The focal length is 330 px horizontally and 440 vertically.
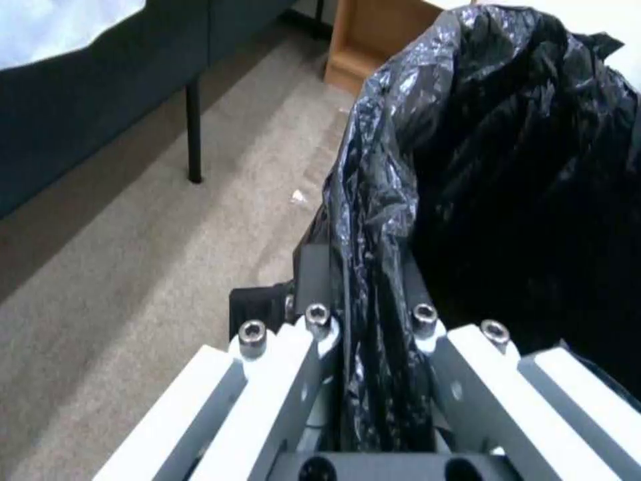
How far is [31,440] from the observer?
1.201 ft

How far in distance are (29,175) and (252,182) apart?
1.467ft

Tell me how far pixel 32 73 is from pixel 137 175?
39.8 centimetres

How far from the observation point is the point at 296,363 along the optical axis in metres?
0.078

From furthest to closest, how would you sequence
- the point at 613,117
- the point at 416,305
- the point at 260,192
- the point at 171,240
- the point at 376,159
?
the point at 260,192
the point at 171,240
the point at 613,117
the point at 376,159
the point at 416,305

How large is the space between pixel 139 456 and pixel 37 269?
57.5cm

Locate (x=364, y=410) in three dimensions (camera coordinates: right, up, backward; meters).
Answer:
(0.013, -0.036, -0.092)

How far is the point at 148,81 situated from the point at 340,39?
0.855 metres

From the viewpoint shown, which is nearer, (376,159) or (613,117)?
(376,159)

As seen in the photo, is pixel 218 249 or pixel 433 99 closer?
pixel 433 99

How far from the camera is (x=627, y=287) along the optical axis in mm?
190

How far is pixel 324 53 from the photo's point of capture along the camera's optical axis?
1305 mm

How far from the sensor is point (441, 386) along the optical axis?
85 mm

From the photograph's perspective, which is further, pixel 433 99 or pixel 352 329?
pixel 433 99

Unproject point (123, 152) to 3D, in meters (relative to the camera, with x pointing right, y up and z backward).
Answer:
(-0.408, 0.138, -0.681)

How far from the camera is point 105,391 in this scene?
0.413m

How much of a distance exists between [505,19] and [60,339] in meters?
0.549

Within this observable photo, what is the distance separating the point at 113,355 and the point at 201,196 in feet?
0.955

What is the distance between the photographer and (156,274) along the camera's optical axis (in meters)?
0.530

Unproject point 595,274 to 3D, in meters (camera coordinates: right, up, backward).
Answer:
(0.172, -0.016, -0.200)

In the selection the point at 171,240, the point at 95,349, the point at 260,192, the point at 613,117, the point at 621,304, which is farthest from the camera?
the point at 260,192

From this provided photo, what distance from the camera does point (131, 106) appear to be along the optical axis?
406 millimetres

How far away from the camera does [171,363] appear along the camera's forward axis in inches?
17.89
